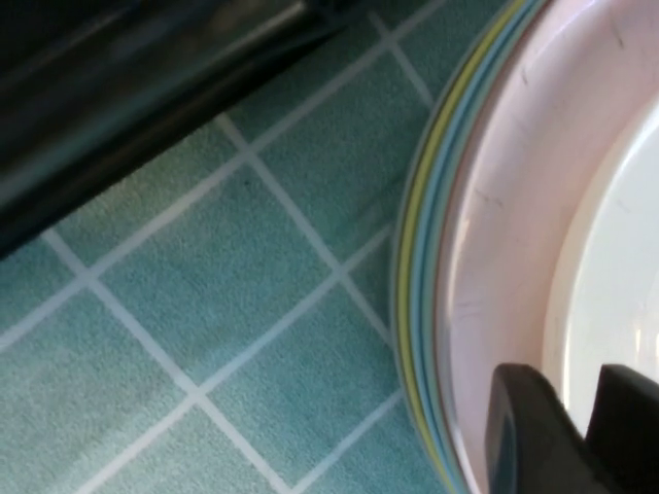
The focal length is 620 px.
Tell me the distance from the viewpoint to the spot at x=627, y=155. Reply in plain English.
The range from the camera to the spot at x=627, y=155 is 6.7 inches.
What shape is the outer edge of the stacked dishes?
The outer edge is curved, like part of a circle.
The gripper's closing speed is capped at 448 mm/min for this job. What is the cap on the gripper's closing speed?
448 mm/min
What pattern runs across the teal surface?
It has a grid of pale lines that makes it look like square tiles.
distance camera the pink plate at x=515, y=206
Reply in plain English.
Looking through the camera, the pink plate at x=515, y=206 is about 6.2 inches away.
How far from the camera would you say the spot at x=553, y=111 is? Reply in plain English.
In this image, the depth of the spot at x=553, y=111 is roughly 6.1 inches.
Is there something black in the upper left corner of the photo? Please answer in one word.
Yes
